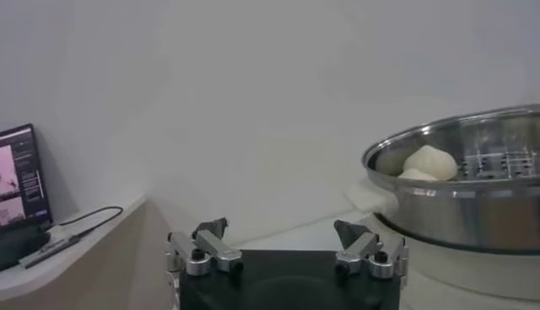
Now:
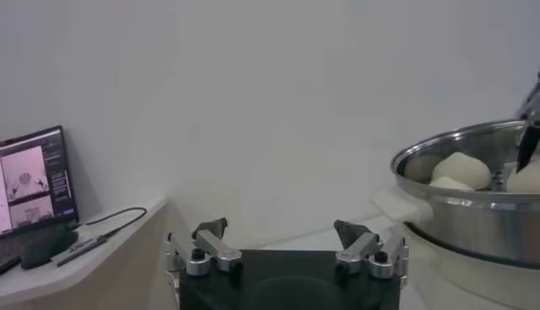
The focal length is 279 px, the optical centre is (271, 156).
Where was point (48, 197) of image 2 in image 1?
[19, 198]
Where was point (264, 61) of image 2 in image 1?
[241, 58]
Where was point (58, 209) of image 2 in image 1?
[30, 210]
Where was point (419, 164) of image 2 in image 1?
[390, 158]
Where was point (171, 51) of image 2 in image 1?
[147, 47]
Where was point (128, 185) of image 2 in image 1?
[105, 184]
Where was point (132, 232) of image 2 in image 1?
[107, 231]
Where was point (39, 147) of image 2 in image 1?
[8, 147]
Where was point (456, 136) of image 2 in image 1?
[426, 130]
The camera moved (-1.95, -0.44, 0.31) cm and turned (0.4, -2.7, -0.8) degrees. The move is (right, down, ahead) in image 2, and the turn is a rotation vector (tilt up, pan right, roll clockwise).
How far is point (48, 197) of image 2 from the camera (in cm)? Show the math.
Same point in image 1: (19, 198)
Lens distortion: small
Without the rotation = (19, 198) rotated by (-0.4, 2.7, 0.8) degrees = (41, 195)
Disparity in x = 41 - 48 = -7 px, too small to triangulate
Depth by eye ≈ 68.4 cm
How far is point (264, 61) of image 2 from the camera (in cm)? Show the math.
Same point in image 1: (241, 58)
Lens distortion: small
Without the rotation = (241, 58) rotated by (-0.4, 2.7, 0.8) degrees = (256, 60)
Disparity in x = 256 - 264 = -8 px, too small to triangulate
Depth by eye ≈ 66.4 cm
